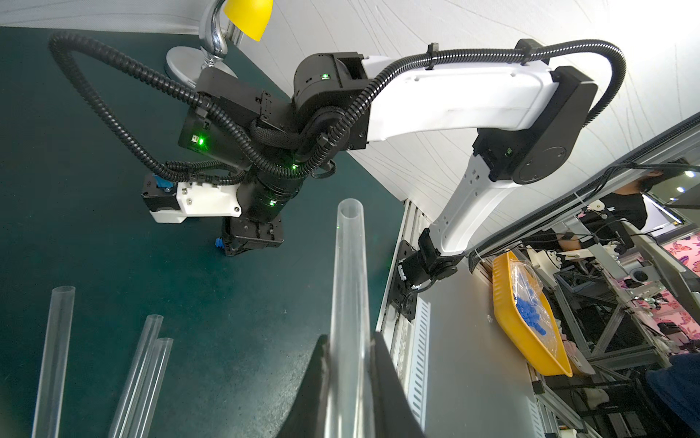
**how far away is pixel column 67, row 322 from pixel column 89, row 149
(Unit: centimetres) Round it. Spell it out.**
twenty-two centimetres

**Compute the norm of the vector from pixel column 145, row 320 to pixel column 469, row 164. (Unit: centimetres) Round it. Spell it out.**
forty-six centimetres

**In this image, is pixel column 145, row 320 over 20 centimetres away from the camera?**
yes

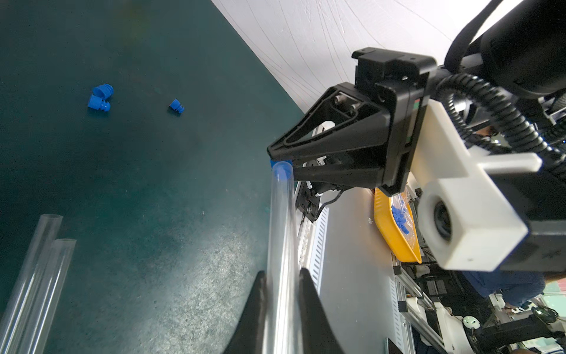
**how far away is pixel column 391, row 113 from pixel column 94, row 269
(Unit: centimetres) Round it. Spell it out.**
thirty-one centimetres

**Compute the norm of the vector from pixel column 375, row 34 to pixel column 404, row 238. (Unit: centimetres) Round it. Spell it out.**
sixty-two centimetres

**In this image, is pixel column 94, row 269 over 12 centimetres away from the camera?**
yes

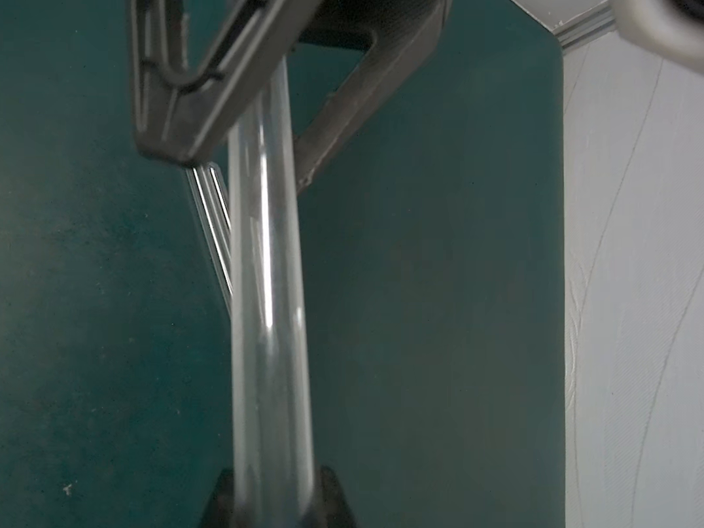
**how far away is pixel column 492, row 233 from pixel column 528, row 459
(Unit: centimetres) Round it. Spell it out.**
twenty-five centimetres

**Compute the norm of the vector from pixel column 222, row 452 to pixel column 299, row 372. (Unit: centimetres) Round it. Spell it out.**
twenty-six centimetres

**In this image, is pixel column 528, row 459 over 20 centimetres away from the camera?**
yes

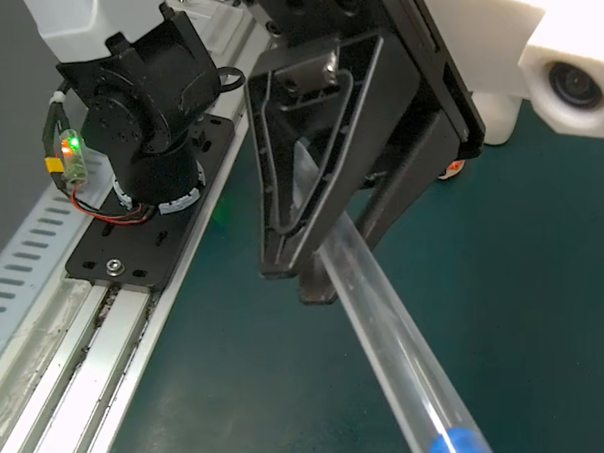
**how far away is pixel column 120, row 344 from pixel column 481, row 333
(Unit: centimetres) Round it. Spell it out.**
thirty centimetres

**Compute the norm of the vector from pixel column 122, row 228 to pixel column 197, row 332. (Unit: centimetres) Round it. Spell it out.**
eleven centimetres

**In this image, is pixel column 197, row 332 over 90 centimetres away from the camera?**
no

